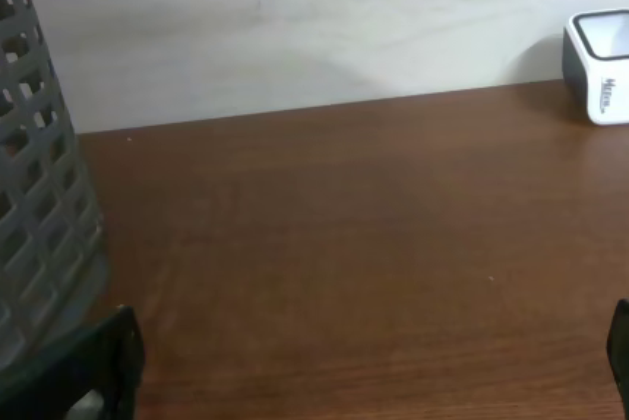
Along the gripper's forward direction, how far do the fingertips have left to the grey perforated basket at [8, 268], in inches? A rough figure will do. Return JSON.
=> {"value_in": 5}
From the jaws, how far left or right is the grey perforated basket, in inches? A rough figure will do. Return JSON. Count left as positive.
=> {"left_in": 8}
